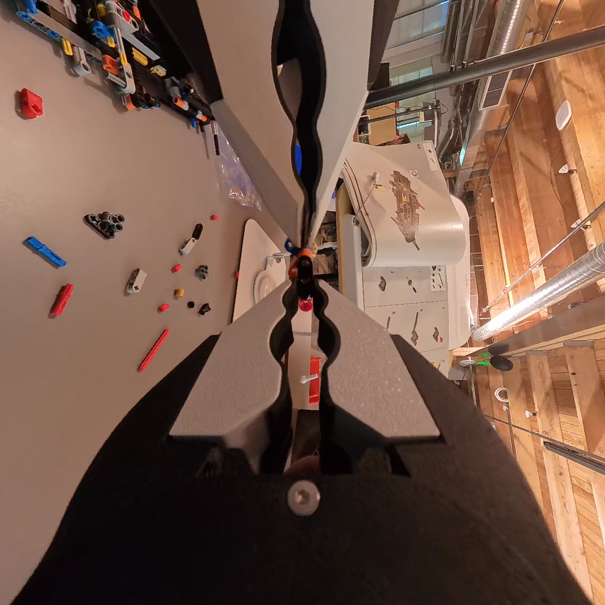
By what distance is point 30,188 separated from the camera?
186 millimetres

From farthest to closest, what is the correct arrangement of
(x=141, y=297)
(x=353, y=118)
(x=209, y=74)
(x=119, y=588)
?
(x=141, y=297) → (x=353, y=118) → (x=209, y=74) → (x=119, y=588)

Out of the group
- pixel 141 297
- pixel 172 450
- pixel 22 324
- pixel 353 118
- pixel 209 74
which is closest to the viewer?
pixel 172 450

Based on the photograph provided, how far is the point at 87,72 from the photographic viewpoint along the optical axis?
218 mm

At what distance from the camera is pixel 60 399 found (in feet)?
0.633

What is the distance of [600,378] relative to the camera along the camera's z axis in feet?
11.442

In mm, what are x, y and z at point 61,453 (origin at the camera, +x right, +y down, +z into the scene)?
(-168, 106, 191)

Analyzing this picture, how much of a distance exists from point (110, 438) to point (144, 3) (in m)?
0.122

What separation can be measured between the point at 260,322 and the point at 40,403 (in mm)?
188

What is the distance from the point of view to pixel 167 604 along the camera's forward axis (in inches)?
1.47

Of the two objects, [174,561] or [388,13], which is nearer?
[174,561]

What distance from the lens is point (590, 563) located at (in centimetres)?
366.1

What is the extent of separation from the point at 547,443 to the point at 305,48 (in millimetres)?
5603

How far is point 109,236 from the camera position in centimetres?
23.0

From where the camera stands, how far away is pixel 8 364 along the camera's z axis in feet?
0.554

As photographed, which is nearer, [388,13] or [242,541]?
[242,541]

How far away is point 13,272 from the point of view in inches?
6.88

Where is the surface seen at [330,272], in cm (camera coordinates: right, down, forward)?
(40.1, -42.1, 393.4)

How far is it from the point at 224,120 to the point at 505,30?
630.1 centimetres

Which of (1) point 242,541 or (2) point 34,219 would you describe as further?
(2) point 34,219

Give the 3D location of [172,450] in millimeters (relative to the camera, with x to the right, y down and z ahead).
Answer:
(-29, 33, 60)

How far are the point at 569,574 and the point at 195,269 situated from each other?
13.65 inches

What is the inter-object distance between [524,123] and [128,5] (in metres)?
6.612
